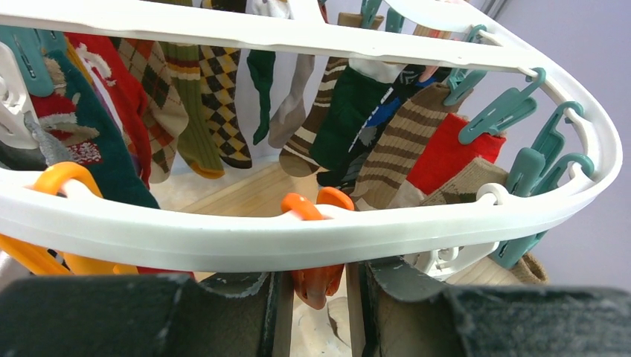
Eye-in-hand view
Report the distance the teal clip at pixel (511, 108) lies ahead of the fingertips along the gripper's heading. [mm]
About 113 millimeters, forward only.

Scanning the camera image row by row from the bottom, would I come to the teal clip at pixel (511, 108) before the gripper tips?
No.

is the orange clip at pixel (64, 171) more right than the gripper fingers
No.

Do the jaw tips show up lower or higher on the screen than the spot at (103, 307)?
In the picture, the jaw tips appear higher than the spot at (103, 307).

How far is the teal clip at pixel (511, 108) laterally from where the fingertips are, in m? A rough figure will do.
Best guess: 0.14 meters to the right.

